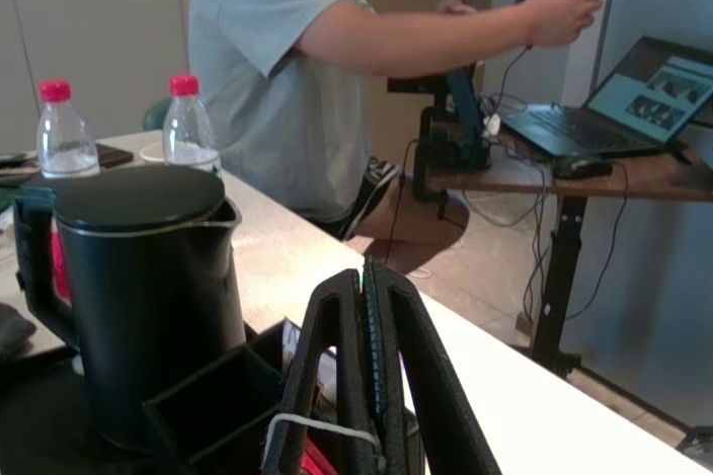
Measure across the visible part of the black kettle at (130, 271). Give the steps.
True size ≈ 21.2 cm
Edge pixels: (124, 168), (141, 451)
Size in the image = √((141 - 124)² + (451 - 168)²) = 284 px
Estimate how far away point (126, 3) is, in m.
2.046
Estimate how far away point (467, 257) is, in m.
2.434
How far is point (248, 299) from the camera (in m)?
0.709
